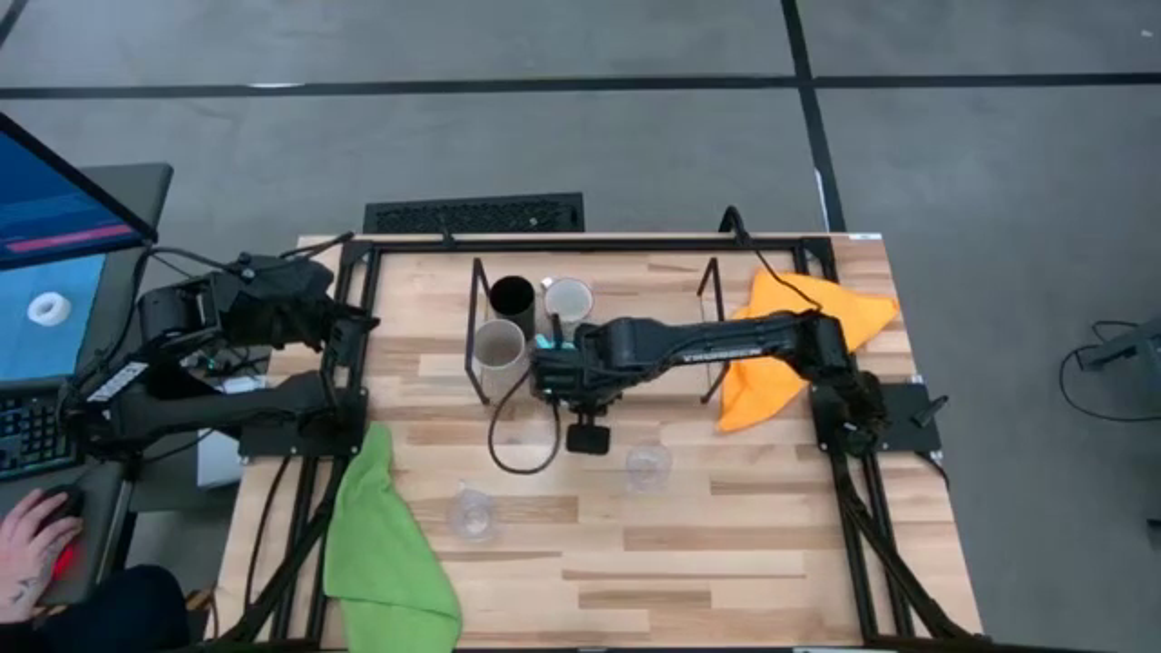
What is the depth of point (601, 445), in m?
0.806
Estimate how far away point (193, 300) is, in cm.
65.2
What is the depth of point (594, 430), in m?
0.810
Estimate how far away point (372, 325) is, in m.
0.816
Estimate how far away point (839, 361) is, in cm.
69.2
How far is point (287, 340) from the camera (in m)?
0.725
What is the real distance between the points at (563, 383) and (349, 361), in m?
0.271
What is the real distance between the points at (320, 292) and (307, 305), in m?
0.022
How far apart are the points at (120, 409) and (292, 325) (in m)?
0.279
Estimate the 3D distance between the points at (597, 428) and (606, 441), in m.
0.022
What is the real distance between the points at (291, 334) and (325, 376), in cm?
23.4
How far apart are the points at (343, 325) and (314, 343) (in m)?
0.070
